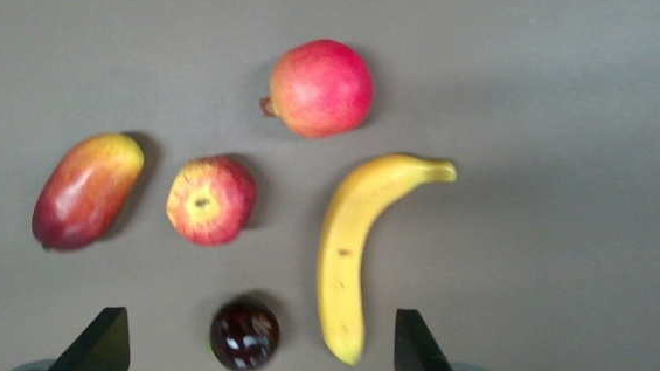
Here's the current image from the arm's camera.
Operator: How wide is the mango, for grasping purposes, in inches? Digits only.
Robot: 2.4
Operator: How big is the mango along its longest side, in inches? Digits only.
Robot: 4.6
